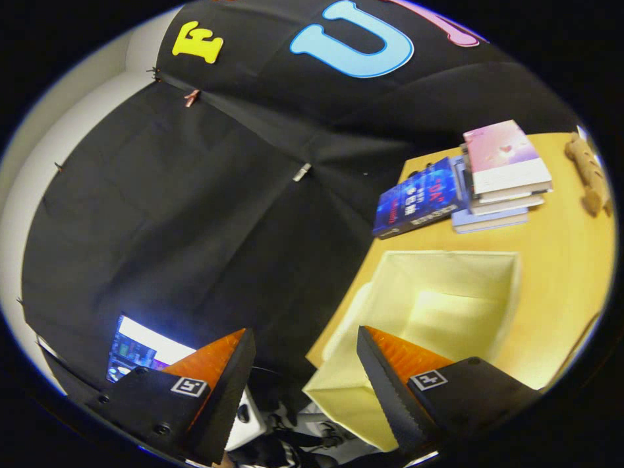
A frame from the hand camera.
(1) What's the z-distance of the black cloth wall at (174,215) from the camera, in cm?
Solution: 74 cm.
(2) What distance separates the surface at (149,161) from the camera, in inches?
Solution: 28 in.
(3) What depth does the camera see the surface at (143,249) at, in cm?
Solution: 66 cm.
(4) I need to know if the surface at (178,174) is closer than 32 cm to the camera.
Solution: Nope.
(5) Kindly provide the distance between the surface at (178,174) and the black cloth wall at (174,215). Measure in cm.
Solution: 21 cm.
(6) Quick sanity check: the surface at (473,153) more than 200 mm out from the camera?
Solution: Yep.
